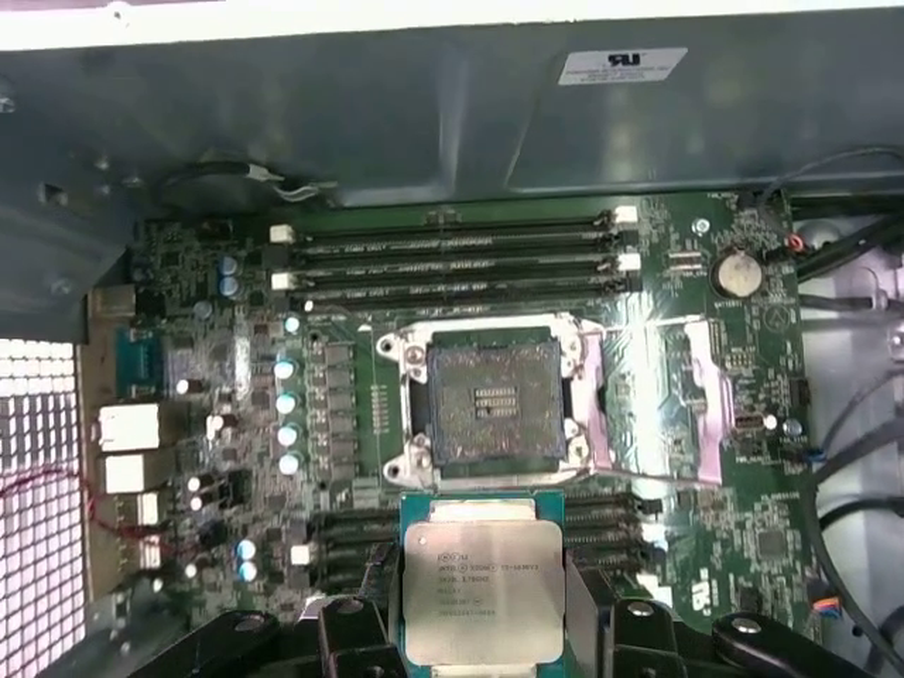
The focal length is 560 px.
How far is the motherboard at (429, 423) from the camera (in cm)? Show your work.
Actual size ≈ 28.1 cm
Edges: (184, 431), (805, 412)
Size in pixels = √((805 − 184)² + (431 − 412)²) = 621 px
Distance = focal length × actual size ÷ size in pixels = 560 × 28.1 ÷ 621 = 25.3 cm
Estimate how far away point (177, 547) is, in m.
0.241
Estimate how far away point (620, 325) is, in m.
0.254
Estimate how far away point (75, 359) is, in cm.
21.4
